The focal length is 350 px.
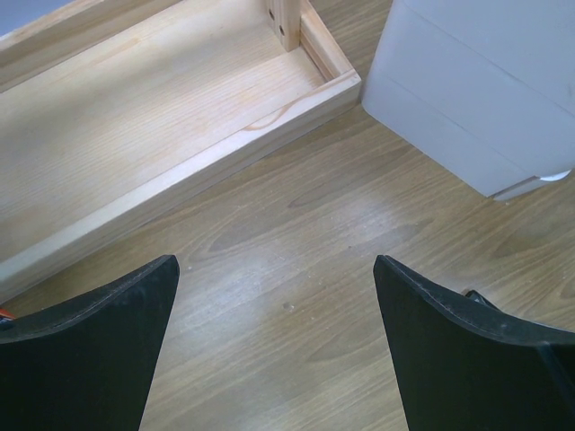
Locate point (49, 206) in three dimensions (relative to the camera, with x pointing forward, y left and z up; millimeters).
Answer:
(377, 260, 15)

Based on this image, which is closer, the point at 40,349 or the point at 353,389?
the point at 40,349

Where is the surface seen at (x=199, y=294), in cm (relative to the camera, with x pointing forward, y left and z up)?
(36.2, 9.4, -7.6)

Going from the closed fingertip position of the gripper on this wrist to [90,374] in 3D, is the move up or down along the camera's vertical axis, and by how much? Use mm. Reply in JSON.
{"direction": "down", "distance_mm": 19}

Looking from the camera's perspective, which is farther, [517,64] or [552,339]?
[517,64]

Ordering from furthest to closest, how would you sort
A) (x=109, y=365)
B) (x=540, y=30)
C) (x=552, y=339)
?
1. (x=540, y=30)
2. (x=109, y=365)
3. (x=552, y=339)

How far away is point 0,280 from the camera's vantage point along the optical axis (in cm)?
31.6

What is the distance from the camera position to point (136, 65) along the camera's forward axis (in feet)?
1.326

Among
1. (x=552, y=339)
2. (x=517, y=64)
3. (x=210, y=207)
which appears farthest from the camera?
(x=210, y=207)

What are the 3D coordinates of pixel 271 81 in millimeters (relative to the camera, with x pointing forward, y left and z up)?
(397, 20, 157)

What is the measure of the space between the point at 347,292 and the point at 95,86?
1.196 ft

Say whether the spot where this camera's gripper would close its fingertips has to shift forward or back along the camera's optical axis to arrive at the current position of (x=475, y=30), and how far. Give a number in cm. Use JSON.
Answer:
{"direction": "forward", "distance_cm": 7.5}

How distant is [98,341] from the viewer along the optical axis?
8.9 centimetres

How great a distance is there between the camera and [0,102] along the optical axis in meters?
0.399

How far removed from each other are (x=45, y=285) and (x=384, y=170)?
381 millimetres

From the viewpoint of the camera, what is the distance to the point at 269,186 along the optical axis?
1.249ft

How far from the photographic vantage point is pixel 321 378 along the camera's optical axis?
1.130 ft

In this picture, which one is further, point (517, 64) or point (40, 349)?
point (517, 64)

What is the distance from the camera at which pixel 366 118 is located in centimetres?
39.2

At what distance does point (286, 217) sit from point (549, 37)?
25.3cm

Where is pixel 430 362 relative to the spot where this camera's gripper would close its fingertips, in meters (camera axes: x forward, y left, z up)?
(-0.056, -0.044, -0.019)

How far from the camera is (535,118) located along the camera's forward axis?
248 millimetres

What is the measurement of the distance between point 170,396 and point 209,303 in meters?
0.097

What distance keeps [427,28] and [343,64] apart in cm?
11.2

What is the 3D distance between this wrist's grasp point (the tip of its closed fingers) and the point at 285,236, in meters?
0.221

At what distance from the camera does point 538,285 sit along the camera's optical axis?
14.01 inches

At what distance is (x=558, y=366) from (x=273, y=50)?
0.419 meters
